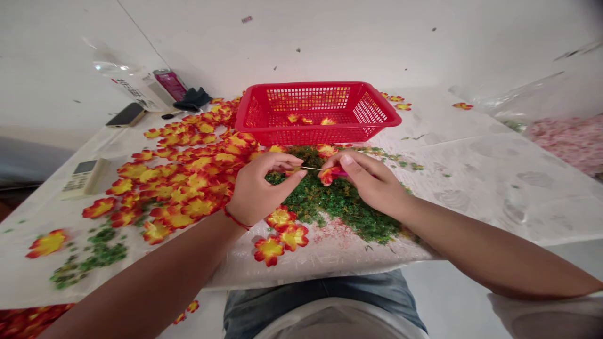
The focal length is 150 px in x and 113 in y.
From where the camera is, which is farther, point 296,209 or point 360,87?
point 360,87

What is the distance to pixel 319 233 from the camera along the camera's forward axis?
0.848 ft

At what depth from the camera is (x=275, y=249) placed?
23.9cm

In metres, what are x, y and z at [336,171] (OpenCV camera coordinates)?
(0.052, 0.005, 0.208)

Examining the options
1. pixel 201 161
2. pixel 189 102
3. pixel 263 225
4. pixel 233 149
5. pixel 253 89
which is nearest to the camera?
pixel 263 225

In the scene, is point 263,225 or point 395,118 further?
point 395,118

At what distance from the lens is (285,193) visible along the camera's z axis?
212 millimetres

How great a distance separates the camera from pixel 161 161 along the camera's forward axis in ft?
1.176

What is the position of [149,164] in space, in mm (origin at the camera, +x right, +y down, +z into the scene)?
(-366, -14, 361)

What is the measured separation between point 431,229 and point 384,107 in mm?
322

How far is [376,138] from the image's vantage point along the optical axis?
40.8 cm

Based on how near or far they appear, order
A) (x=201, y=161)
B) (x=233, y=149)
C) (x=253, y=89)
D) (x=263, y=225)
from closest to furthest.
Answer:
(x=263, y=225)
(x=201, y=161)
(x=233, y=149)
(x=253, y=89)

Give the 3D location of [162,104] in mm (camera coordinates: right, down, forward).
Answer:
(-419, -259, 453)

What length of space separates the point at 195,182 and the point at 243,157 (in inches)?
4.33

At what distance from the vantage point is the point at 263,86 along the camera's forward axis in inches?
16.09

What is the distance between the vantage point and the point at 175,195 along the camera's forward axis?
28.7 centimetres

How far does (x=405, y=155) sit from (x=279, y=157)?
1.091 feet

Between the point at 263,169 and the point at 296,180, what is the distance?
54mm

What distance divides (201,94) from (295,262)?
670 millimetres

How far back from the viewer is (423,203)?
8.19 inches

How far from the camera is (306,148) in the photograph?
1.148 feet

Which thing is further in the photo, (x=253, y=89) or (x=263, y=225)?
(x=253, y=89)

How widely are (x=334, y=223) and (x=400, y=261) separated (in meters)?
0.122
